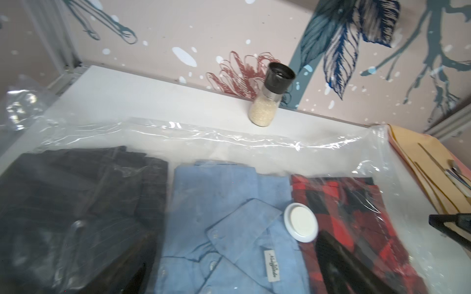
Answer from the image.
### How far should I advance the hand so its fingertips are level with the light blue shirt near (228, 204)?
12.5 centimetres

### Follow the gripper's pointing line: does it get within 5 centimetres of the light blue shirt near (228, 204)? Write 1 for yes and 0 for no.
0

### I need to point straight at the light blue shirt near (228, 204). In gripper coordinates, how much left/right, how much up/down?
1.0 centimetres to the left, 10.5 centimetres down

